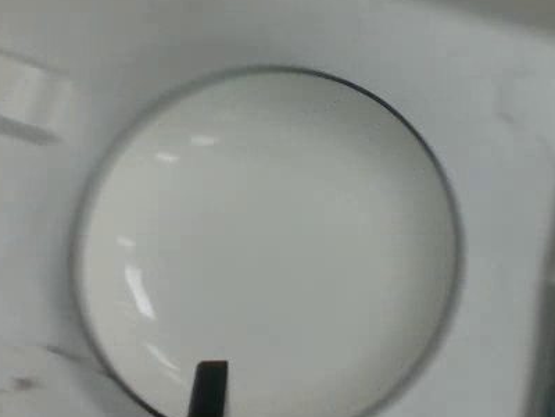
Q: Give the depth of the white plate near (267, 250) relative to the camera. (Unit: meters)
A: Roughly 0.426 m from the viewpoint.
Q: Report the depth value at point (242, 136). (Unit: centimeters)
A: I'd say 43.5 cm.
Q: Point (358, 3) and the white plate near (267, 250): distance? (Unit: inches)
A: It comes to 5.5 in.
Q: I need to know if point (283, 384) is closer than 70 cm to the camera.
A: Yep.
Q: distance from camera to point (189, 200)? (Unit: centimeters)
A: Its depth is about 42.9 cm.
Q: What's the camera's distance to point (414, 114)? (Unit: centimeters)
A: Somewhere near 43.8 cm.
